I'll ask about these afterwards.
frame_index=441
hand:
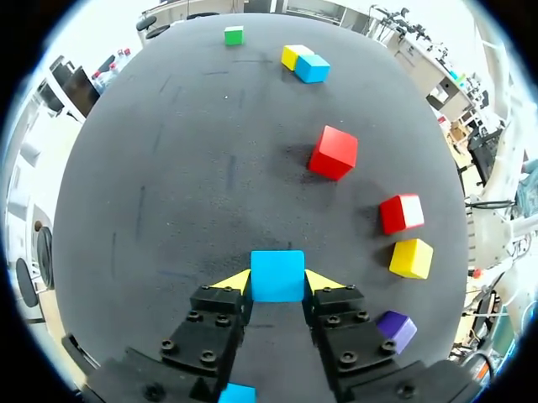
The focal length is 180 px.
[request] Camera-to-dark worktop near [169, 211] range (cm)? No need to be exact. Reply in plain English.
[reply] By my estimate, the dark worktop near [169, 211] is 13 cm from the camera.
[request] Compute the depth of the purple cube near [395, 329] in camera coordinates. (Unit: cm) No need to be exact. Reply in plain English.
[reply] The purple cube near [395, 329] sits 10 cm from the camera.
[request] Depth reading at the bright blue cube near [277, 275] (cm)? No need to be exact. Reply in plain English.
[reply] Measured from the camera, the bright blue cube near [277, 275] is 9 cm away.
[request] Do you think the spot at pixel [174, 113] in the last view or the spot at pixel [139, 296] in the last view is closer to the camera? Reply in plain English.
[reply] Of the spot at pixel [174, 113] in the last view and the spot at pixel [139, 296] in the last view, the lower depth value goes to the spot at pixel [139, 296] in the last view.
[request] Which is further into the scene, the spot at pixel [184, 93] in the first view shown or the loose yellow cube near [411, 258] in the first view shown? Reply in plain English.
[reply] Comparing the loose yellow cube near [411, 258] in the first view shown and the spot at pixel [184, 93] in the first view shown, the more distant object is the spot at pixel [184, 93] in the first view shown.
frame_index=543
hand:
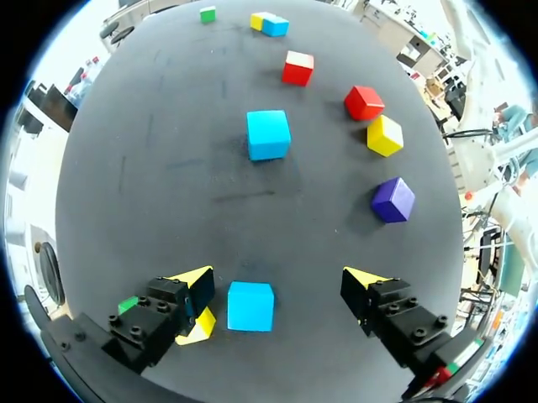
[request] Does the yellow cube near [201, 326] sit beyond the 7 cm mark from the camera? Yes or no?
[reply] yes
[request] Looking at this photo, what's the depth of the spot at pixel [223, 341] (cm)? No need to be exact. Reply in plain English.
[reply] The range from the camera to the spot at pixel [223, 341] is 12 cm.
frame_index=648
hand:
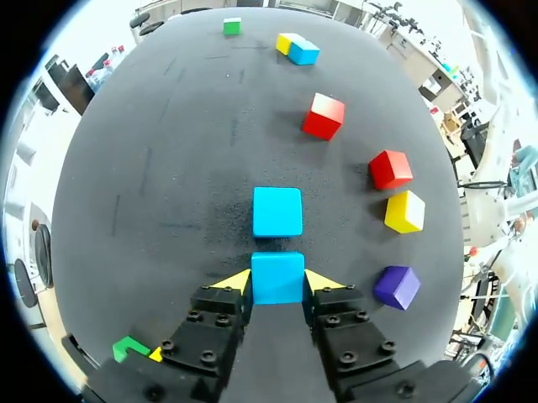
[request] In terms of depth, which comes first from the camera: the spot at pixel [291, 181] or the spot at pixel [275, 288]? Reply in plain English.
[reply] Of the spot at pixel [291, 181] and the spot at pixel [275, 288], the shallower in depth is the spot at pixel [275, 288].
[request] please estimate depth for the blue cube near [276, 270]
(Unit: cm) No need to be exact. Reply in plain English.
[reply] The blue cube near [276, 270] appears at a camera distance of 10 cm.
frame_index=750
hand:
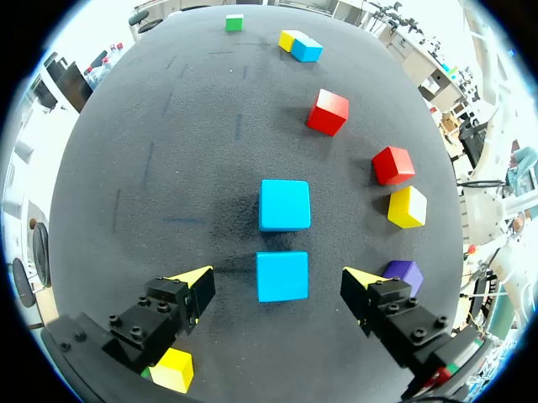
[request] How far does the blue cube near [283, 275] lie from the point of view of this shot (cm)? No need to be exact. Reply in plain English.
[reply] By my estimate, the blue cube near [283, 275] is 10 cm from the camera.
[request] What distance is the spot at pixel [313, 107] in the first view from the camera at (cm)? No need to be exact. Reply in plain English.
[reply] The spot at pixel [313, 107] in the first view appears at a camera distance of 17 cm.
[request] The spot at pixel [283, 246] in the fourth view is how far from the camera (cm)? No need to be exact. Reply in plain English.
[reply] In camera coordinates, the spot at pixel [283, 246] in the fourth view has a depth of 13 cm.
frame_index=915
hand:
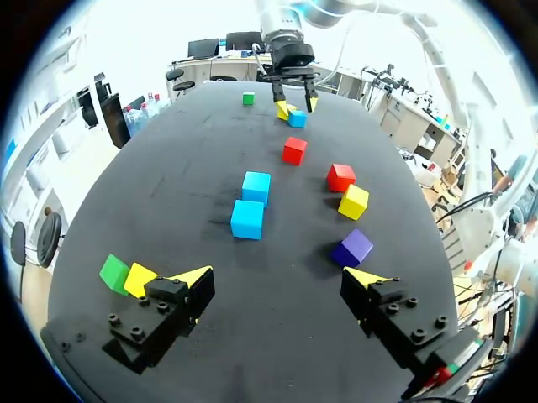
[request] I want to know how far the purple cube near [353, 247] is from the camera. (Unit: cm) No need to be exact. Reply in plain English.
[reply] Measured from the camera, the purple cube near [353, 247] is 17 cm away.
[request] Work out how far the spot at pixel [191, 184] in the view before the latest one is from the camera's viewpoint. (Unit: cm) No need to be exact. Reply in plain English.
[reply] The range from the camera to the spot at pixel [191, 184] in the view before the latest one is 13 cm.
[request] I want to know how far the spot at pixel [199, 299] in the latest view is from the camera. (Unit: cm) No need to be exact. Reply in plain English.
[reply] The camera sees the spot at pixel [199, 299] in the latest view at a depth of 8 cm.
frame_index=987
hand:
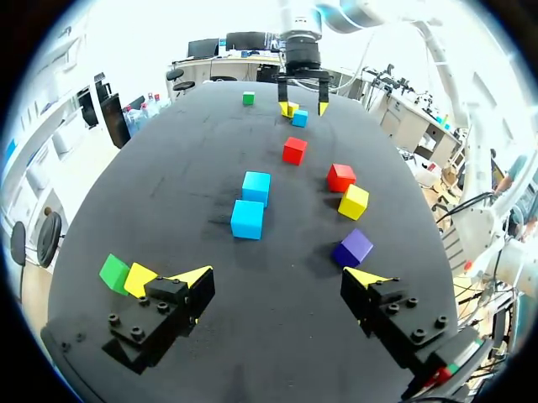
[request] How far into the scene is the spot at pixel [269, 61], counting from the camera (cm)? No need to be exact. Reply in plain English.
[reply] The depth at the spot at pixel [269, 61] is 171 cm.
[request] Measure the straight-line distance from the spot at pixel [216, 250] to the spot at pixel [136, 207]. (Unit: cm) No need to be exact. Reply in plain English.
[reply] The actual distance between the spot at pixel [216, 250] and the spot at pixel [136, 207] is close to 14 cm.
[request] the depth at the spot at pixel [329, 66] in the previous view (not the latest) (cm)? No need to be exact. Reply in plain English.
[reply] The camera is separated from the spot at pixel [329, 66] in the previous view (not the latest) by 184 cm.
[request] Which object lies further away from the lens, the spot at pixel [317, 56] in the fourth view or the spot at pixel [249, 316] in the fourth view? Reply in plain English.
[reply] Out of the spot at pixel [317, 56] in the fourth view and the spot at pixel [249, 316] in the fourth view, the one further from the camera is the spot at pixel [317, 56] in the fourth view.
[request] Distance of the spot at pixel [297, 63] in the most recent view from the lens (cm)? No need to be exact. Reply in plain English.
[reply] The range from the camera to the spot at pixel [297, 63] in the most recent view is 26 cm.
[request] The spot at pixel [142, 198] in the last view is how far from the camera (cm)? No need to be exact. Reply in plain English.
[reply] The estimated depth of the spot at pixel [142, 198] in the last view from the camera is 20 cm.
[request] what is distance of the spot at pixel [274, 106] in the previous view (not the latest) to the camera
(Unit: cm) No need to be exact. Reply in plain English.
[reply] The depth of the spot at pixel [274, 106] in the previous view (not the latest) is 44 cm.
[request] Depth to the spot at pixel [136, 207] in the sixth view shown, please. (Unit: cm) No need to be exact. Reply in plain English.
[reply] The depth at the spot at pixel [136, 207] in the sixth view shown is 19 cm.
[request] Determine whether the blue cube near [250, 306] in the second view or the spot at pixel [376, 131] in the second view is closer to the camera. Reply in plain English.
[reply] In the depth comparison of the blue cube near [250, 306] in the second view and the spot at pixel [376, 131] in the second view, the closer one is the blue cube near [250, 306] in the second view.
